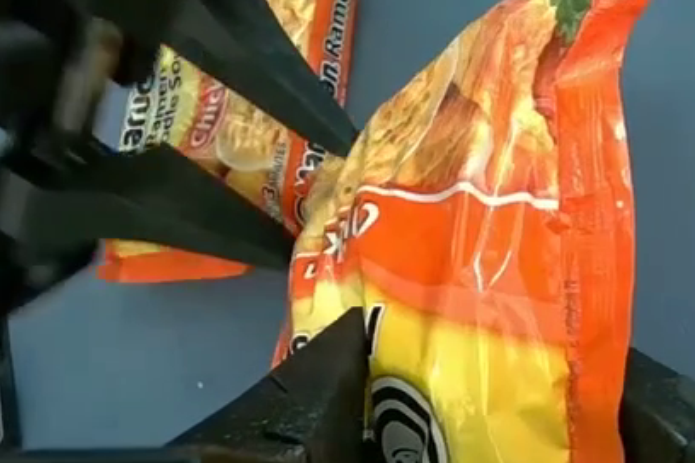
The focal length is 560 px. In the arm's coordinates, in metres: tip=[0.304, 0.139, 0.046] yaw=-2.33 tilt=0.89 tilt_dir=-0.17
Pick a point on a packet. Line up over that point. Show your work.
Packet: pixel (465, 237)
Going straight down, the gripper lands at: (468, 335)
Gap right in the picture ≈ 0.013 m
Gap up in the picture ≈ 0.010 m
Picture right, in the arm's axes = (cos(yaw), sin(yaw)) = (cos(-2.33), sin(-2.33)) = (-0.688, -0.725)
Picture up, in the arm's axes = (-sin(yaw), cos(yaw)) = (0.725, -0.688)
Move = gap right × picture right + gap up × picture up = 0.013 × (-0.688, -0.725) + 0.010 × (0.725, -0.688) = (-0.002, -0.016) m
Goal = tip + move = (0.304, 0.139) + (-0.002, -0.016) = (0.302, 0.123) m
Length of the move = √((-0.002)² + (-0.016)²) = 0.016 m
Lined up already (within 0.02 m)? 0.016 < 0.02, so yes
